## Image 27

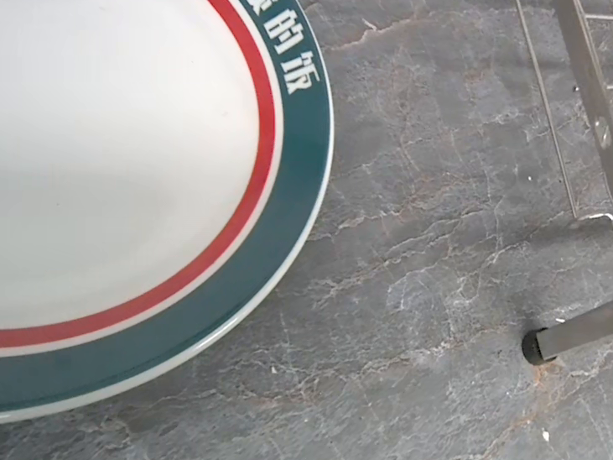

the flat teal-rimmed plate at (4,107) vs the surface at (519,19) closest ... the flat teal-rimmed plate at (4,107)
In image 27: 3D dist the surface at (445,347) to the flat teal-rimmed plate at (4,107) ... 18 centimeters
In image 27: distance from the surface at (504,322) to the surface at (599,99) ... 11 centimeters
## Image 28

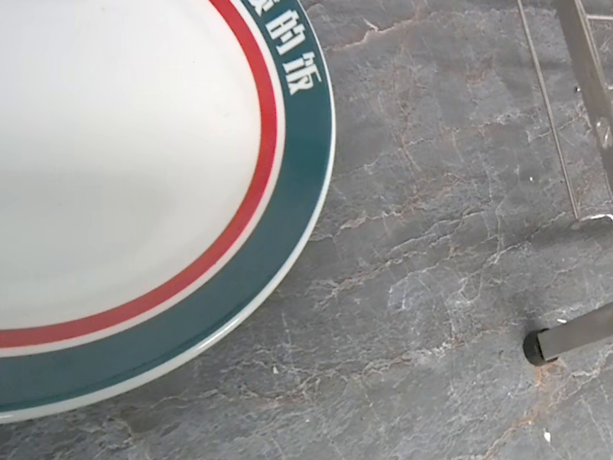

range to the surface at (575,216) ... 28 centimeters
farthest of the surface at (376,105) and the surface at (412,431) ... the surface at (376,105)
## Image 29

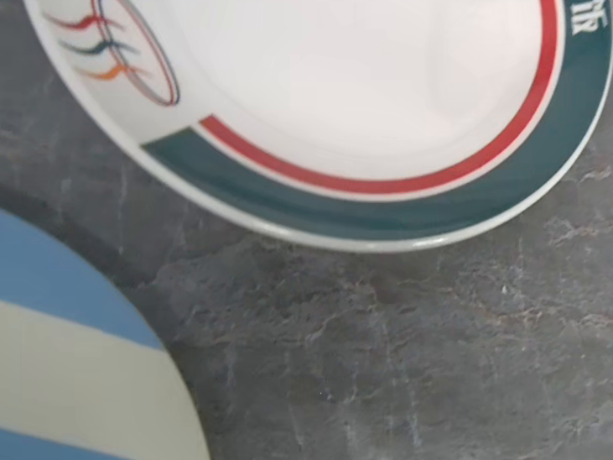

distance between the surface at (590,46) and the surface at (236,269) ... 15 centimeters
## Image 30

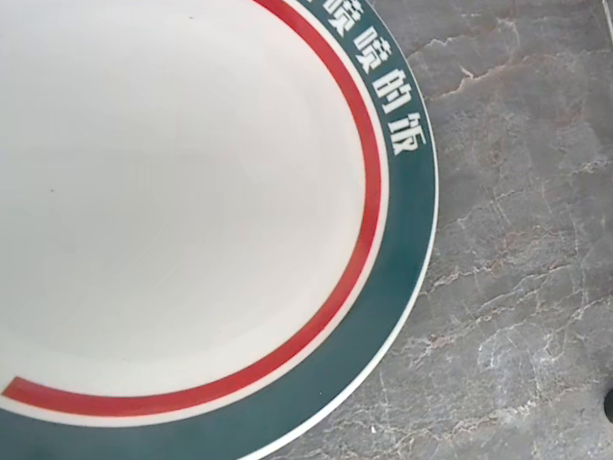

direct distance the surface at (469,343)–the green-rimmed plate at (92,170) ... 15 centimeters
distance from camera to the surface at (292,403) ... 20 centimeters
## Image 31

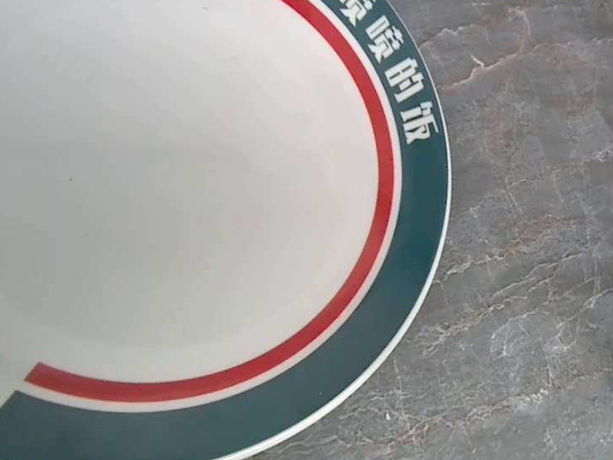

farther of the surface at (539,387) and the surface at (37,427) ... the surface at (539,387)
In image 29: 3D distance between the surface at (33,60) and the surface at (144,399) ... 11 centimeters
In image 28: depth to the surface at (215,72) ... 25 centimeters
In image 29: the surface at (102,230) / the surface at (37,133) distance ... 3 centimeters
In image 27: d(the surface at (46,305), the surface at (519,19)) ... 26 centimeters
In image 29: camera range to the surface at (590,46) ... 21 centimeters
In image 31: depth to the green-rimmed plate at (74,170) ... 23 centimeters
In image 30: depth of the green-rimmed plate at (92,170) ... 23 centimeters
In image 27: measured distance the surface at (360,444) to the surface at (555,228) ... 14 centimeters
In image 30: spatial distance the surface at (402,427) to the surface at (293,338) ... 6 centimeters
